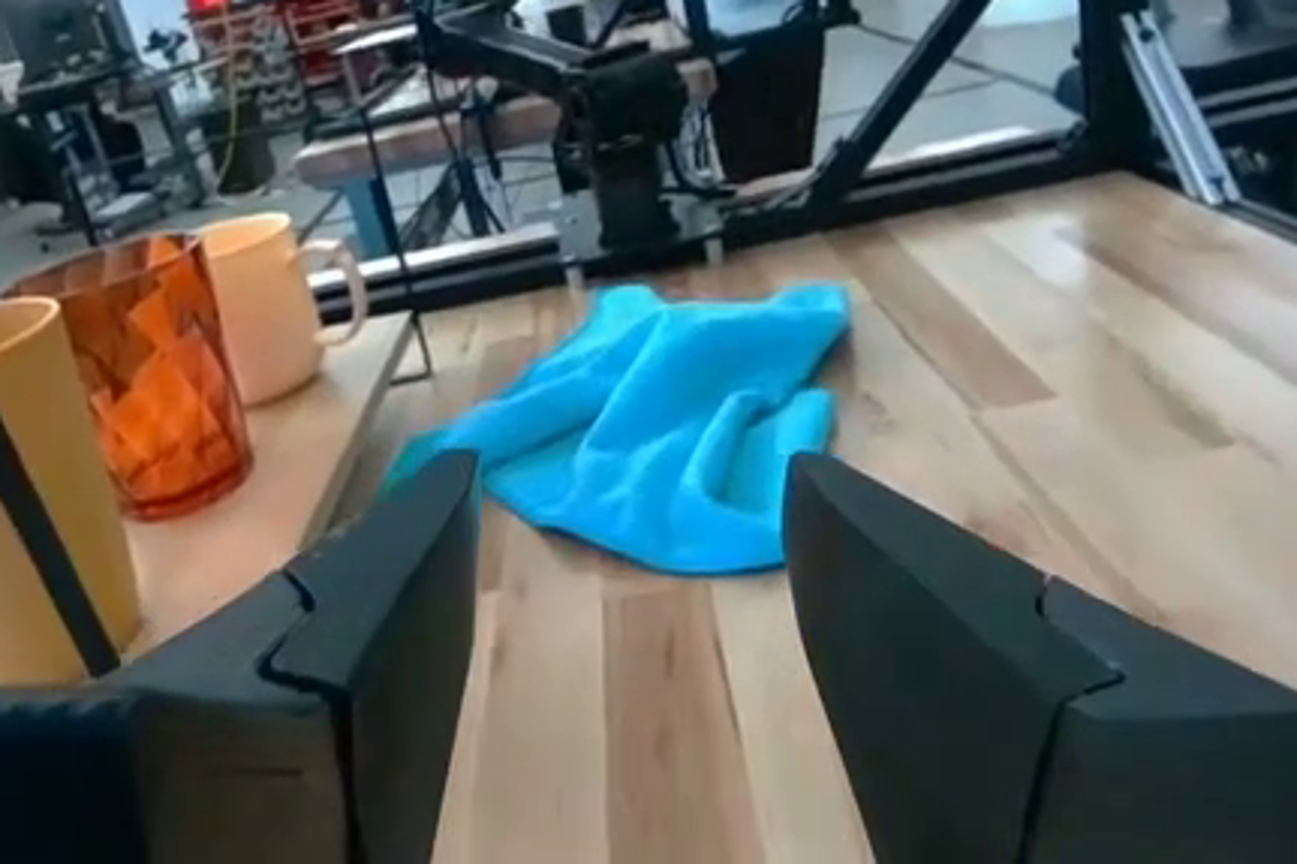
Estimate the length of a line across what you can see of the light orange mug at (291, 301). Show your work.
Physical size ≈ 9.5 cm
Edges: (269, 213), (310, 377)
Apparent size = √((310 − 269)² + (377 − 213)²) = 169 px
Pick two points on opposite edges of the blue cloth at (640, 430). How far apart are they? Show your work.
Physical size ≈ 20.3 cm
Edges: (434, 430), (826, 430)
Apparent size = 826 − 434 = 392 px
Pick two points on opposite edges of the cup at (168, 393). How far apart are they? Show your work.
Physical size ≈ 13.3 cm
Edges: (90, 251), (221, 491)
Apparent size = √((221 − 90)² + (491 − 251)²) = 273 px
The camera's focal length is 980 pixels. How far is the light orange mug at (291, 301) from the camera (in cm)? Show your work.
Depth = focal length × physical size ÷ apparent size = 980 × 9.5 ÷ 169 = 55.1 cm
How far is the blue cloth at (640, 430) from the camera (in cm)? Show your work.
Depth = focal length × physical size ÷ apparent size = 980 × 20.3 ÷ 392 = 50.8 cm
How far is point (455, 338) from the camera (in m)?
0.710
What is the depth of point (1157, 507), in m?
0.372
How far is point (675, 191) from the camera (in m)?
0.772
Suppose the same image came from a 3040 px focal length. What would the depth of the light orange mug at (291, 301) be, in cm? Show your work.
Depth = focal length × physical size ÷ apparent size = 3040 × 9.5 ÷ 169 = 170.9 cm
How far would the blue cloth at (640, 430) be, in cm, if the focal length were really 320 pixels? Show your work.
Depth = focal length × physical size ÷ apparent size = 320 × 20.3 ÷ 392 = 16.6 cm
